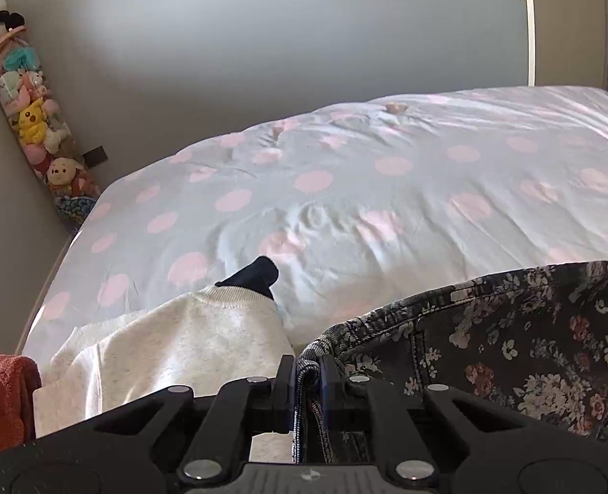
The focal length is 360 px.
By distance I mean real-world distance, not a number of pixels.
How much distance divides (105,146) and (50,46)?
0.622 m

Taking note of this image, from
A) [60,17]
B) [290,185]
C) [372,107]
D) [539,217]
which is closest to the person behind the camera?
[539,217]

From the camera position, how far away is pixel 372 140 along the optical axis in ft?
2.447

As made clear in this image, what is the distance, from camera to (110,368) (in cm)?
26.9

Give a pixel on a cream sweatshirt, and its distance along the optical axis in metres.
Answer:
[182, 337], 0.301 metres

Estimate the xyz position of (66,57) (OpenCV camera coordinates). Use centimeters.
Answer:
(-109.5, -91.0, 124.8)

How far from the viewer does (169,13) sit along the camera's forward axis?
4.148 feet

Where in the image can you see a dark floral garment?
(550, 337)

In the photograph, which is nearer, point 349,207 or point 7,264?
point 349,207

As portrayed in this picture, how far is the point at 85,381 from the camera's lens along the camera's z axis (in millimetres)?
264

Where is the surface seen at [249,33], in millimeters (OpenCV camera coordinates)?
(-239, -942, 1386)

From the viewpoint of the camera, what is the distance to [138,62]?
1371mm

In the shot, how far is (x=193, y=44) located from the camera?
4.514 feet

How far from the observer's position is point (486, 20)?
52.63 inches

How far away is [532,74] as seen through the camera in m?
1.431

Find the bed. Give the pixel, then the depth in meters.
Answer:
[405,186], 0.590 meters

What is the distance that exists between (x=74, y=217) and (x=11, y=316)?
0.609 meters

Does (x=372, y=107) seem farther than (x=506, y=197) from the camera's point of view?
Yes

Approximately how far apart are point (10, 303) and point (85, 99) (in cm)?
99.4

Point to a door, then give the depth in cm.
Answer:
(565,17), 121.1 cm

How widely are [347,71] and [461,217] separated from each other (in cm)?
128.0
